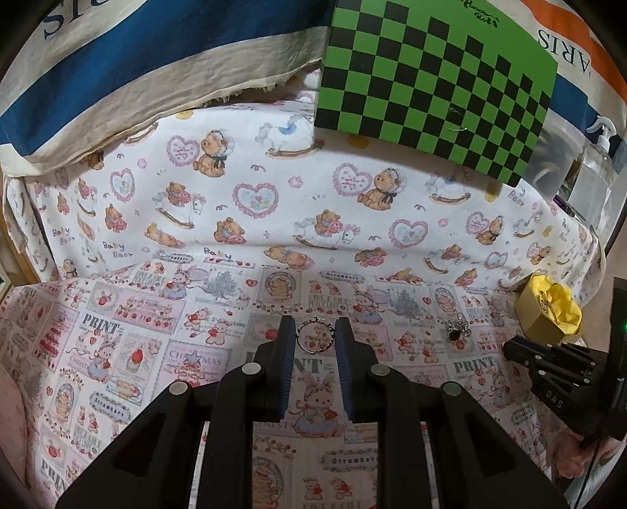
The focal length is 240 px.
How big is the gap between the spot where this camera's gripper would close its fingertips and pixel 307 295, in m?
0.079

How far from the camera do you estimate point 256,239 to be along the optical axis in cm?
20.6

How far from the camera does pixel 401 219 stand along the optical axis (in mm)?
191

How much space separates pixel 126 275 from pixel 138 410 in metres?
0.138

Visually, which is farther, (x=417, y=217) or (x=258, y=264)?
(x=258, y=264)

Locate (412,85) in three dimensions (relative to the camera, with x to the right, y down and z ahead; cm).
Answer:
(5.8, -10.1, 10.3)

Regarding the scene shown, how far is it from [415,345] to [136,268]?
0.277m

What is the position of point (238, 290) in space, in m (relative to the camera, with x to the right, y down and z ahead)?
(-0.064, 0.025, 0.204)

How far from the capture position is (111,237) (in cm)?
19.5

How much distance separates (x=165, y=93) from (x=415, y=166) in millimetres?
196

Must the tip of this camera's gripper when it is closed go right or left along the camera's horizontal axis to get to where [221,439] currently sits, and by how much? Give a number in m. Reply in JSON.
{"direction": "left", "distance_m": 0.022}

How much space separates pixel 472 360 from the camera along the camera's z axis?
0.177m

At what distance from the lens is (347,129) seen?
0.127 m

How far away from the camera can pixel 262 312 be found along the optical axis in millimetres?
189

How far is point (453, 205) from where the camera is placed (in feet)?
0.584

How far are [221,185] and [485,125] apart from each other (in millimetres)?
200

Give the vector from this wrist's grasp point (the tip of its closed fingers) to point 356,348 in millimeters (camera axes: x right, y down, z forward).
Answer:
(19, 1, -36)

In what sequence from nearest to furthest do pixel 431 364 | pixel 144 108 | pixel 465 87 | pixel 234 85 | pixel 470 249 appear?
pixel 465 87 < pixel 144 108 < pixel 234 85 < pixel 431 364 < pixel 470 249

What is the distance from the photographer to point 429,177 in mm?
164

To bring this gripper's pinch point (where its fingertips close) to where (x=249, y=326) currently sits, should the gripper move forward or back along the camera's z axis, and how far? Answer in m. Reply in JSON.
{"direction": "forward", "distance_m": 0.046}

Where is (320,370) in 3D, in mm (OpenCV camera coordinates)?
(6, 76, 156)

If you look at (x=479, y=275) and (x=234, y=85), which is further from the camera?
(x=479, y=275)

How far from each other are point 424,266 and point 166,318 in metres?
0.251

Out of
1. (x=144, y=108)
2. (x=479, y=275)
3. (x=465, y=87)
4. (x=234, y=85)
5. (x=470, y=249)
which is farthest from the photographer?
(x=479, y=275)

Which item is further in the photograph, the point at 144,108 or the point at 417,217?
the point at 417,217

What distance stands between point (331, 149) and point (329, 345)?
142 mm

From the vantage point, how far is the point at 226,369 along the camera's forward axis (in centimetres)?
14.4
